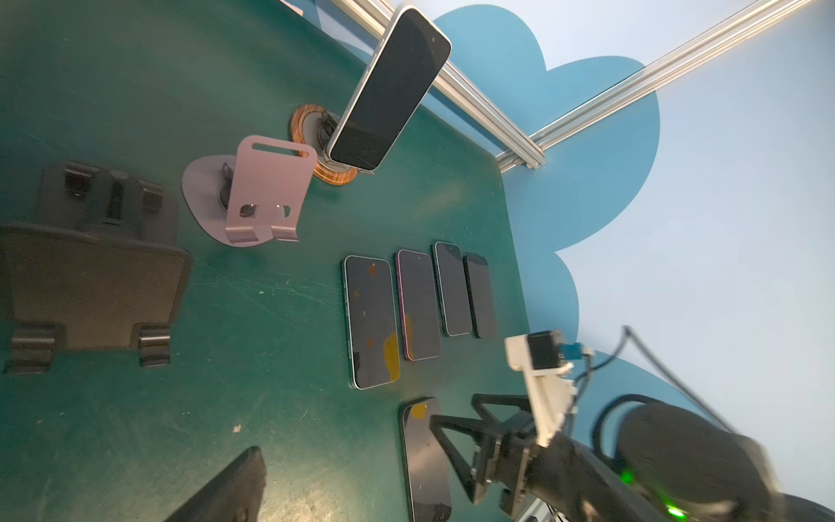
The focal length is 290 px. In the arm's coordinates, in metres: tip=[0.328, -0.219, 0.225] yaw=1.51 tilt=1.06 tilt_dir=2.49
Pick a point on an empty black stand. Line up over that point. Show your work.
Empty black stand: at (90, 289)
Where the gripper would land: (220, 425)
Gap right in the image: about -0.089 m
Gap up in the image: about 0.067 m
Image right, in the arm's axes = (cos(yaw), sin(yaw)) = (cos(1.51), sin(1.51)) = (0.061, 0.998)
Image up, in the arm's axes = (-sin(yaw), cos(yaw)) = (-0.998, 0.061)
Move = gap right * image right + gap up * image up = -0.089 * (0.061, 0.998) + 0.067 * (-0.998, 0.061) = (-0.072, -0.085) m
Target = tip + move = (0.328, -0.219) + (-0.072, -0.085) = (0.256, -0.304) m
Length of the move = sqrt((-0.072)^2 + (-0.085)^2) = 0.111 m
Already lined up (within 0.02 m)? 0.111 >= 0.02, so no
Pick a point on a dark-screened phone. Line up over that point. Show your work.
Dark-screened phone: at (391, 90)
Where the gripper would land: (220, 425)
Gap right in the image: about 0.052 m
Gap up in the image: about 0.266 m
Image right, in the arm's axes = (cos(yaw), sin(yaw)) = (cos(1.51), sin(1.51)) = (0.061, 0.998)
Image up, in the arm's axes = (-sin(yaw), cos(yaw)) = (-0.998, 0.061)
Move = gap right * image right + gap up * image up = 0.052 * (0.061, 0.998) + 0.266 * (-0.998, 0.061) = (-0.262, 0.068) m
Target = tip + move = (0.328, -0.219) + (-0.262, 0.068) = (0.066, -0.151) m
Length of the move = sqrt((-0.262)^2 + 0.068^2) = 0.271 m
Already lined up (within 0.02 m)? 0.271 >= 0.02, so no
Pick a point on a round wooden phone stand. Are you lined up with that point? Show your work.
Round wooden phone stand: at (303, 118)
Where the gripper would land: (220, 425)
Gap right in the image: about 0.020 m
Gap up in the image: about 0.299 m
Image right, in the arm's axes = (cos(yaw), sin(yaw)) = (cos(1.51), sin(1.51)) = (0.061, 0.998)
Image up, in the arm's axes = (-sin(yaw), cos(yaw)) = (-0.998, 0.061)
Move = gap right * image right + gap up * image up = 0.020 * (0.061, 0.998) + 0.299 * (-0.998, 0.061) = (-0.297, 0.038) m
Target = tip + move = (0.328, -0.219) + (-0.297, 0.038) = (0.031, -0.181) m
Length of the move = sqrt((-0.297)^2 + 0.038^2) = 0.299 m
Lined up (within 0.02 m)? 0.299 >= 0.02, so no
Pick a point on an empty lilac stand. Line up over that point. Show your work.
Empty lilac stand: at (266, 190)
Where the gripper would land: (220, 425)
Gap right in the image: about -0.019 m (measured in the arm's xy plane; from this camera angle, the point appears right of the landing spot)
Gap up in the image: about 0.158 m
Image right, in the arm's axes = (cos(yaw), sin(yaw)) = (cos(1.51), sin(1.51)) = (0.061, 0.998)
Image up, in the arm's axes = (-sin(yaw), cos(yaw)) = (-0.998, 0.061)
Move = gap right * image right + gap up * image up = -0.019 * (0.061, 0.998) + 0.158 * (-0.998, 0.061) = (-0.159, -0.009) m
Target = tip + move = (0.328, -0.219) + (-0.159, -0.009) = (0.169, -0.228) m
Length of the move = sqrt((-0.159)^2 + (-0.009)^2) = 0.159 m
Already lined up (within 0.02 m)? 0.159 >= 0.02, so no
